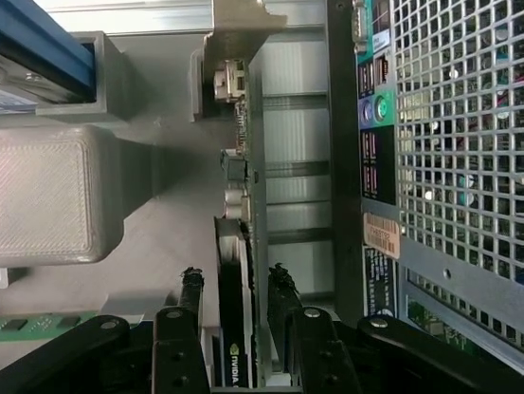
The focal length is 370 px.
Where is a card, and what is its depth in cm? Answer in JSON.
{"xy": [244, 186], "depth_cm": 14.3}
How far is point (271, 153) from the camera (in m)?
0.220
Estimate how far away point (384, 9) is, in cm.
16.7
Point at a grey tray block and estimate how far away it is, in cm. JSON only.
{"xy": [36, 190], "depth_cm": 7.3}
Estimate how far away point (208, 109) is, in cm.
19.2
